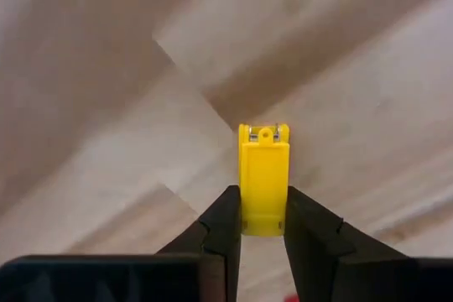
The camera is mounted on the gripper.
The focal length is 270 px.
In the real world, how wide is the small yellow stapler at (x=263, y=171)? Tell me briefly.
Somewhere near 0.017 m.

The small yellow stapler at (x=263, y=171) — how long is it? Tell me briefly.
0.039 m or so.

